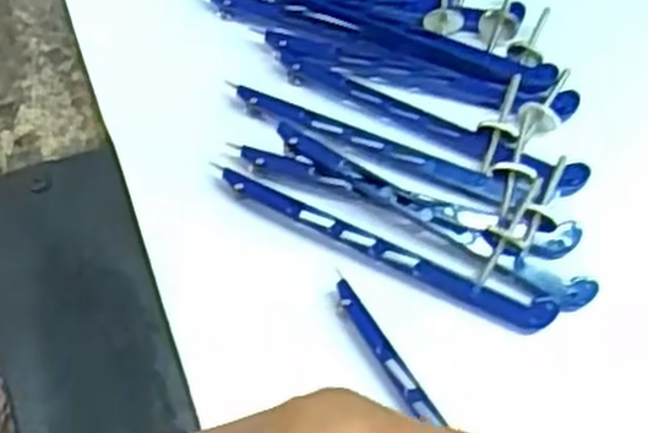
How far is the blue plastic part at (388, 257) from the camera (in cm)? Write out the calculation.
Edge pixels: (224, 183), (555, 318)
Real span ≈ 12.1 cm
Apparent span = √((555 − 224)² + (318 − 183)²) = 357 px
Focal length ≈ 940 px
Depth = focal length × real span ÷ apparent span = 940 × 12.1 ÷ 357 = 31.9 cm
